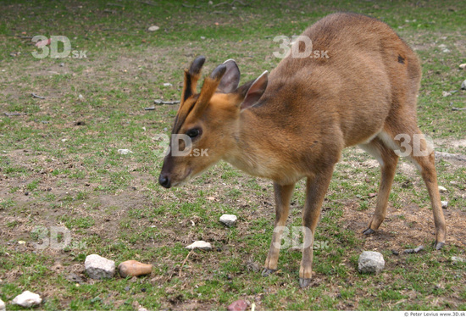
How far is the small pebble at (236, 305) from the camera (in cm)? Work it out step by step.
Opposite edges: (227, 306), (248, 306)
Physical span ≈ 14.7 cm
Span in pixels = 248 − 227 = 21 px
Focal length ≈ 520 px
Distance = focal length × physical span ÷ span in pixels = 520 × 14.7 ÷ 21 = 364.0 cm
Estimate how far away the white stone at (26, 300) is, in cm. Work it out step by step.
Opposite edges: (15, 296), (40, 303)
Physical span ≈ 17.6 cm
Span in pixels = √((40 − 15)² + (303 − 296)²) = 26 px
Distance = focal length × physical span ÷ span in pixels = 520 × 17.6 ÷ 26 = 352.0 cm
